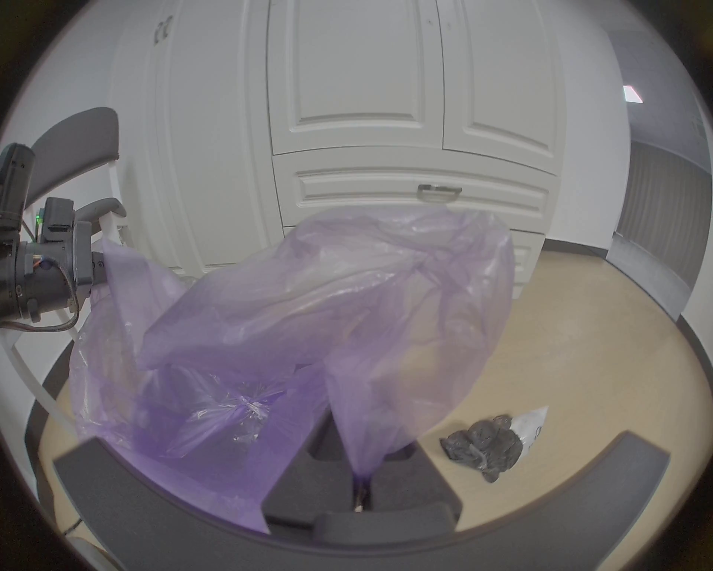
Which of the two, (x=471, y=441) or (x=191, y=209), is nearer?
(x=471, y=441)

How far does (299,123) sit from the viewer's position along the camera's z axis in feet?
1.125

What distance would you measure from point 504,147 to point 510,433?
58.6 cm

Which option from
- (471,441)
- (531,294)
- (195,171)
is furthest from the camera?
(531,294)

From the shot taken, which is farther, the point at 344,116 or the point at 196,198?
the point at 196,198

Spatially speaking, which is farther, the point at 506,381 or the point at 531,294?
the point at 531,294

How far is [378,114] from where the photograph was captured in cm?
33.1

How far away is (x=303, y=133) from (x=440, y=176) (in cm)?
33.2

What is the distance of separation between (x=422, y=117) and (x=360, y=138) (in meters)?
0.146

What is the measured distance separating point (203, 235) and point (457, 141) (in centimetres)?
74.9

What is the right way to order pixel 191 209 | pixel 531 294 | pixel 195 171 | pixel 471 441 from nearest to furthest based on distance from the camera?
pixel 471 441 → pixel 195 171 → pixel 191 209 → pixel 531 294

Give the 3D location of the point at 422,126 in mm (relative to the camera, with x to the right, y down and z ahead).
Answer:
(145, -354, 338)

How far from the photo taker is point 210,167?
38.6cm

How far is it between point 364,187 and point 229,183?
0.358 metres

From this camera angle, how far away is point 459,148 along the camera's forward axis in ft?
1.167

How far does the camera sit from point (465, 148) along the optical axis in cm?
35.4

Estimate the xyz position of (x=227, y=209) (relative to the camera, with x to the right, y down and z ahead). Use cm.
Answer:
(-36.0, -21.5, 45.3)

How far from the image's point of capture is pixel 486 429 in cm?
20.9

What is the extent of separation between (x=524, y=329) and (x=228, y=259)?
3.138ft

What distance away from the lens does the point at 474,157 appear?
36.1cm

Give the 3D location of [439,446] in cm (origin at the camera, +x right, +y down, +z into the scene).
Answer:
(14.6, 28.3, 26.5)

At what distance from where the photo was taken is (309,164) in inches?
15.58

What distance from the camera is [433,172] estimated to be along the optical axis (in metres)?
0.393
